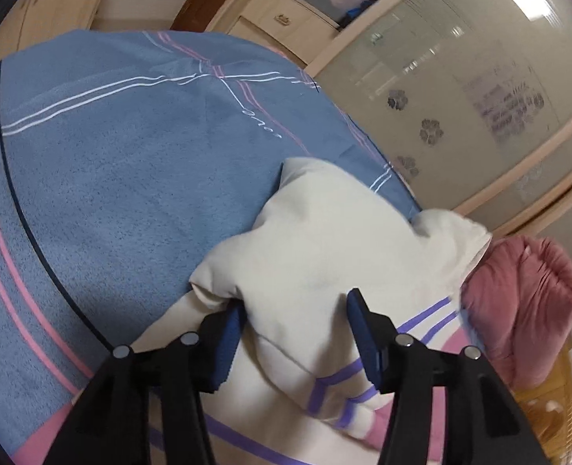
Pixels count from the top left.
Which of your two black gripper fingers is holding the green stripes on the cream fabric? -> The stripes on the cream fabric are purple, not green, and neither finger is holding them.
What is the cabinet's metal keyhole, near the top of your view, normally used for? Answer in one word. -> Locking
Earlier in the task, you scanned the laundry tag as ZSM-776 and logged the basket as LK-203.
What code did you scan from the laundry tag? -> ZSM-776
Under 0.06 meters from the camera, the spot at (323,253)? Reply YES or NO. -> NO
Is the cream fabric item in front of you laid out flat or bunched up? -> It is bunched up in a heap.
